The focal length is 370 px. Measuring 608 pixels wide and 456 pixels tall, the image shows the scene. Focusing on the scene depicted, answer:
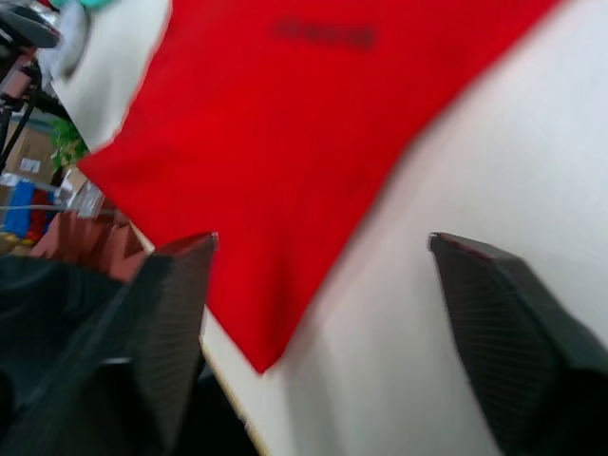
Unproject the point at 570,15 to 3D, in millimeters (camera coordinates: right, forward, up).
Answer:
(80, 110, 63)

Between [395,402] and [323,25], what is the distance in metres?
0.145

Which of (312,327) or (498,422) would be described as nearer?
(498,422)

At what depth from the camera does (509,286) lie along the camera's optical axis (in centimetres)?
6.6

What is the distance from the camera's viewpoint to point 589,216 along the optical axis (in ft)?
0.308

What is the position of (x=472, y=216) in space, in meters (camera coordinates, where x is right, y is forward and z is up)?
(0.051, 0.111, 0.003)

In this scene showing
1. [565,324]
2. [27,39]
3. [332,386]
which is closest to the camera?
[565,324]

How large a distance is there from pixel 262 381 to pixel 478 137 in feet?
0.380

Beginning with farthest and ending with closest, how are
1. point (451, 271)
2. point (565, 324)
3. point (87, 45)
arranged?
point (87, 45) → point (451, 271) → point (565, 324)

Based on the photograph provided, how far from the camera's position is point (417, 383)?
0.107 m

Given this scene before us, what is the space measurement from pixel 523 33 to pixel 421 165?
49 millimetres

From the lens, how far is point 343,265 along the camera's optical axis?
134 mm

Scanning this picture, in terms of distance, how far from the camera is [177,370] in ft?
0.228

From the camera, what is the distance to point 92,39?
473mm

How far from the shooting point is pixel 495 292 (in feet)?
0.229

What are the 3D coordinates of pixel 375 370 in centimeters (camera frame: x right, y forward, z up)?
(2.3, 11.7, -4.5)

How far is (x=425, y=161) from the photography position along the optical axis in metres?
0.124

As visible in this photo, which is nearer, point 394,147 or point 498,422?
point 498,422

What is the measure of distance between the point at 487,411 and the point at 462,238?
0.040 metres

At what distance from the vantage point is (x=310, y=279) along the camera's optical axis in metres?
0.133

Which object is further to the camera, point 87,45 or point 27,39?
point 87,45

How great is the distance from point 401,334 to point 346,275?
2.9cm

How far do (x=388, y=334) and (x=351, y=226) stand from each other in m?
0.037
